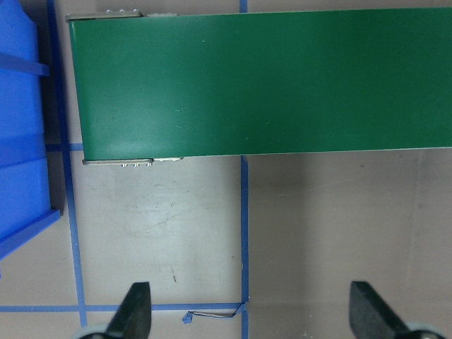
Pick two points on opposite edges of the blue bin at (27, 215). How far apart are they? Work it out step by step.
Actual size: about 25.8 cm
Edges: (30, 20), (30, 239)
Size in the image = 239 - 20 = 219 px
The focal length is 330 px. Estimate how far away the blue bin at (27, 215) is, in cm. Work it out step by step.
Distance = focal length * actual size / size in the image = 330 * 25.8 / 219 = 38.9 cm
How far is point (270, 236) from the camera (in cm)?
46.5
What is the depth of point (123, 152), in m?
0.370
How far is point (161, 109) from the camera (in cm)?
36.3
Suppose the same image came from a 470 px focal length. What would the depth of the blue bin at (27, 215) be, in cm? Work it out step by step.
Distance = focal length * actual size / size in the image = 470 * 25.8 / 219 = 55.4 cm
